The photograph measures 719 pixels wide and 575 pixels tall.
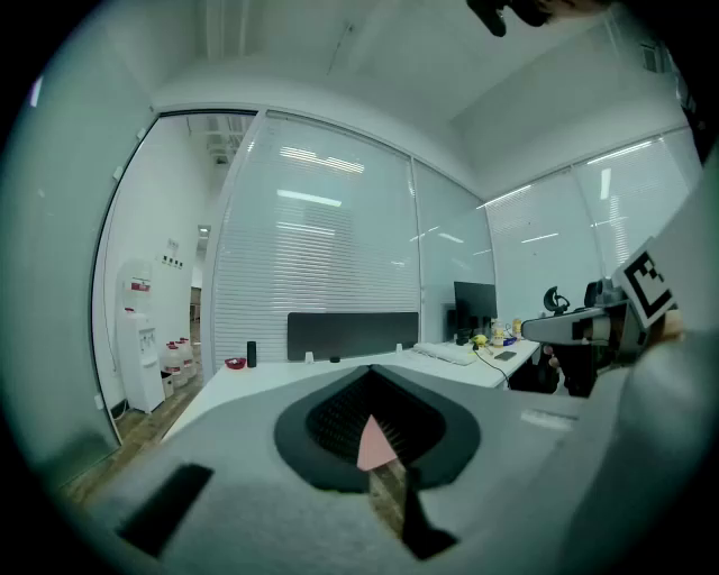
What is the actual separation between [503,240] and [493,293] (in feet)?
2.645

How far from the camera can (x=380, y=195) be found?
1.084m

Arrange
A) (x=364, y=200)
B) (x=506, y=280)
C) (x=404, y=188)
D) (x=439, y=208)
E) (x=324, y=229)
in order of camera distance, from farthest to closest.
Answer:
(x=506, y=280)
(x=439, y=208)
(x=404, y=188)
(x=364, y=200)
(x=324, y=229)

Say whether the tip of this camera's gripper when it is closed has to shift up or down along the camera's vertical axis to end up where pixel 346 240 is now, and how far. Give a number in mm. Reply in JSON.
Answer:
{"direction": "up", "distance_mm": 298}

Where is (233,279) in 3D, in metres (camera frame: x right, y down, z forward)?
(-0.618, -0.021, 0.687)

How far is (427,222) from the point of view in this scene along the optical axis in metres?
1.254

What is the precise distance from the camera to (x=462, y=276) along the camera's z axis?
1398 millimetres

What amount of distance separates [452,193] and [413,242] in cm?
85.4

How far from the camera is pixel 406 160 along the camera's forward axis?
1.247 metres

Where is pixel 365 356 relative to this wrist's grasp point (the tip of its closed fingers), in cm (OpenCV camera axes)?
(0.1, 35.4, 79.0)

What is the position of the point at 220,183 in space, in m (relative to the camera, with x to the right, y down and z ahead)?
(-2.175, -1.521, 1.899)

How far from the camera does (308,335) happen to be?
78.2 centimetres

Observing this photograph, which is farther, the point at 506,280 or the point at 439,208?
the point at 506,280

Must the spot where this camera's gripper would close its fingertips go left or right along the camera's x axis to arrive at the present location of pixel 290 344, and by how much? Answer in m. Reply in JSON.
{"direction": "left", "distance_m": 0.357}

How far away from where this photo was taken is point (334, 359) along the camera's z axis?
2.660ft

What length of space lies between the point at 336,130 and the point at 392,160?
1.603 feet

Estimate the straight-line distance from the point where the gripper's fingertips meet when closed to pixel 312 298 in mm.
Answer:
782

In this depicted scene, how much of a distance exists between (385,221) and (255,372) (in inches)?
43.30

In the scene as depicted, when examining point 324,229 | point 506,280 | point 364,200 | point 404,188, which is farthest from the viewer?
point 506,280

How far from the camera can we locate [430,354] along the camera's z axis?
888mm

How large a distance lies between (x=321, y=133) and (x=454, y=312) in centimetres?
167.7

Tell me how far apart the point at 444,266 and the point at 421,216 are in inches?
17.35

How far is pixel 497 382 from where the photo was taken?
20.11 inches

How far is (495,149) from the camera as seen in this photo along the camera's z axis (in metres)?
1.540

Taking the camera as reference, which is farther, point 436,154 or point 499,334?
point 436,154

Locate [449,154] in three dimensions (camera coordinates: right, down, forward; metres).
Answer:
(1.012, -1.528, 1.594)

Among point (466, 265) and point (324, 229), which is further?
point (466, 265)
